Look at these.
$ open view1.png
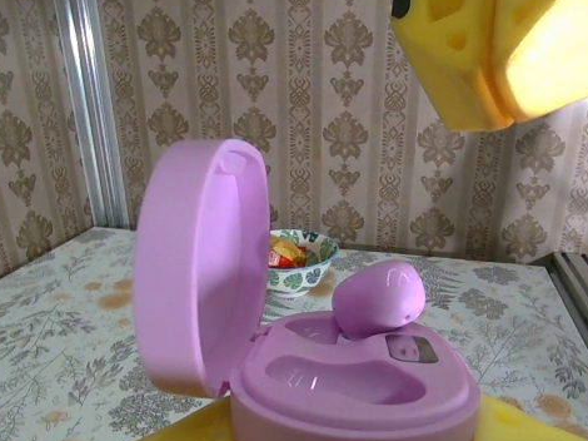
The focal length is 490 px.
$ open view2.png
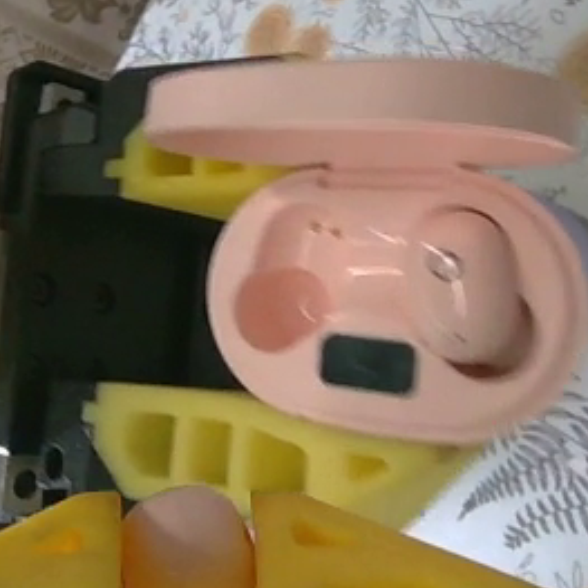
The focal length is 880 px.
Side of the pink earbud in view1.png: right.
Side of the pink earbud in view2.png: right.
